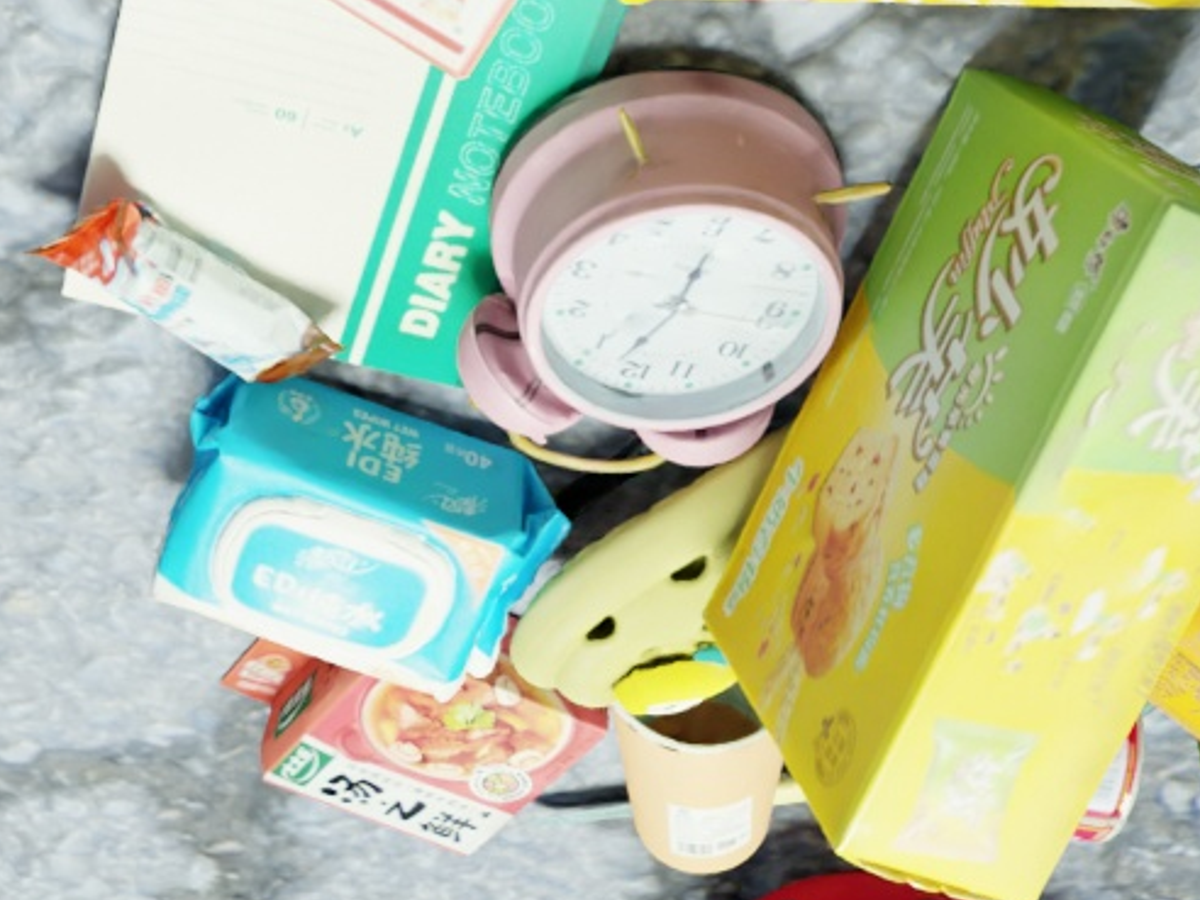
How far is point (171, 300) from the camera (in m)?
0.735
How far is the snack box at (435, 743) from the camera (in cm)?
92.6
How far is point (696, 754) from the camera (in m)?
0.878
